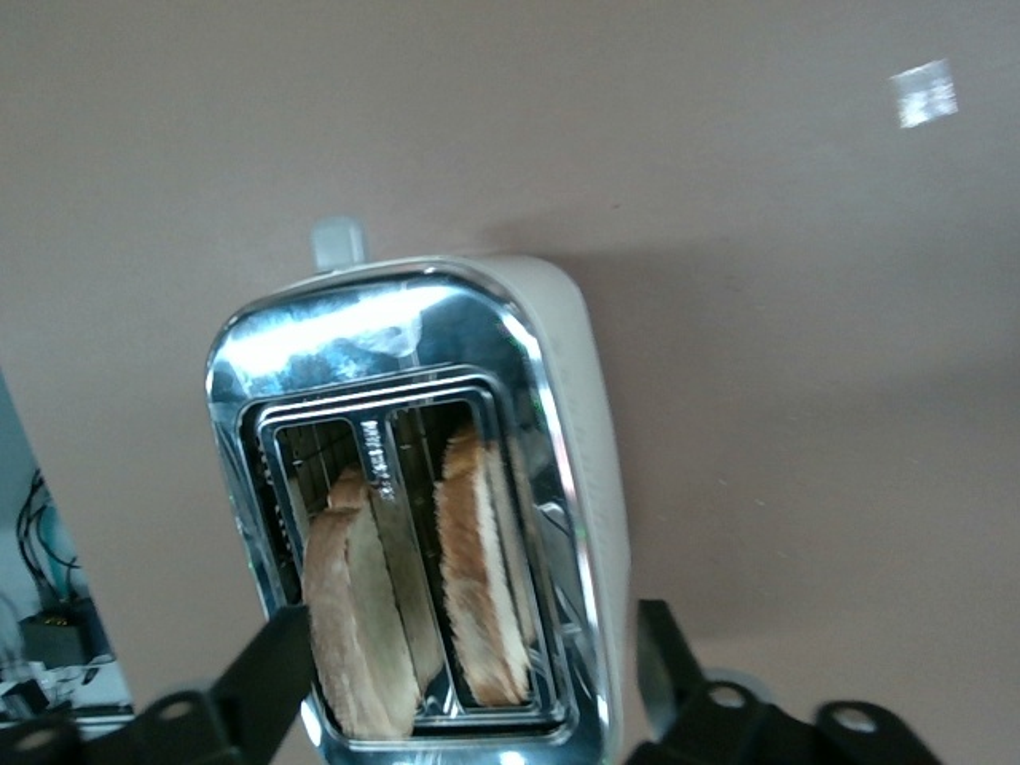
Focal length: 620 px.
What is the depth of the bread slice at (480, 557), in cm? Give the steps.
True size ≈ 11.0 cm
Edges: (460, 429), (503, 704)
Size in the image = √((503 - 460)² + (704 - 429)²) = 278 px
Depth = focal length × true size / size in the image = 620 × 11.0 / 278 = 24.5 cm
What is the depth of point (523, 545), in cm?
24.8
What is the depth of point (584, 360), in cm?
33.1
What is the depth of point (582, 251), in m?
0.396
